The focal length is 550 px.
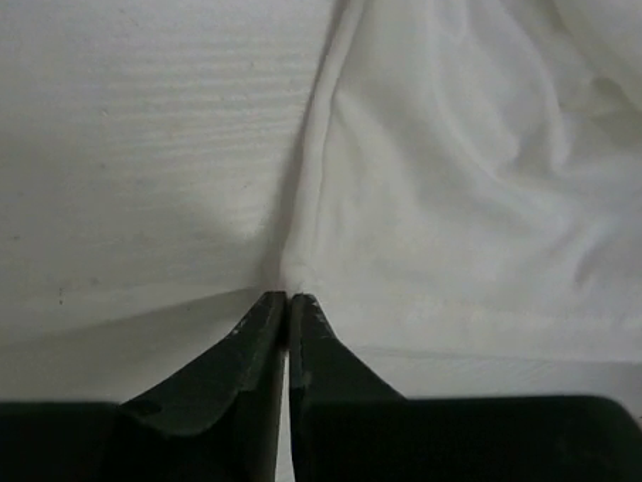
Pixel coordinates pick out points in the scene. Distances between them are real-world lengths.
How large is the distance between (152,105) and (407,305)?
10.0cm

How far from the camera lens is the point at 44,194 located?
4.89 inches

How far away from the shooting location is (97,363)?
141 mm

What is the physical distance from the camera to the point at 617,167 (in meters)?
0.19

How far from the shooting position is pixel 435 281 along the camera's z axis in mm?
181

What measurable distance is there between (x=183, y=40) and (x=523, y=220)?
0.12 metres

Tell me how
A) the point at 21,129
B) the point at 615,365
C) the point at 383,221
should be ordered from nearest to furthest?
the point at 21,129 → the point at 383,221 → the point at 615,365

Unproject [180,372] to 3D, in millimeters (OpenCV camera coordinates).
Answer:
(-23, 22, 90)

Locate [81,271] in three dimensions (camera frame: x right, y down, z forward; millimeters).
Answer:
(-59, 7, 133)

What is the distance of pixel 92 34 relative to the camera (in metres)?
0.12

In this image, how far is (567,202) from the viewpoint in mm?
194

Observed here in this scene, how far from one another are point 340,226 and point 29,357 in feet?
0.29

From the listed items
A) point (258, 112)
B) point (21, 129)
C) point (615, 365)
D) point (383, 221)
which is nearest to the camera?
point (21, 129)

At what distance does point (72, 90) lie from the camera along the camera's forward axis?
0.12 m

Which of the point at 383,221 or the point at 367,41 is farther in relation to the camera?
the point at 383,221

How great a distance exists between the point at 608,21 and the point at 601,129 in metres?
0.04

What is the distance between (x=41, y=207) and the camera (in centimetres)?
12.5

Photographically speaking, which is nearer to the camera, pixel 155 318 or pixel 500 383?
pixel 155 318

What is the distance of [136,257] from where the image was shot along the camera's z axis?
0.453 feet

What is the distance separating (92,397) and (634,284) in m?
0.20

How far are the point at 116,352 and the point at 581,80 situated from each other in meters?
0.16

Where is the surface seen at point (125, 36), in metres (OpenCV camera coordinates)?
(-0.044, -0.046, 0.122)

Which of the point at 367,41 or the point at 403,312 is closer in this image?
the point at 367,41
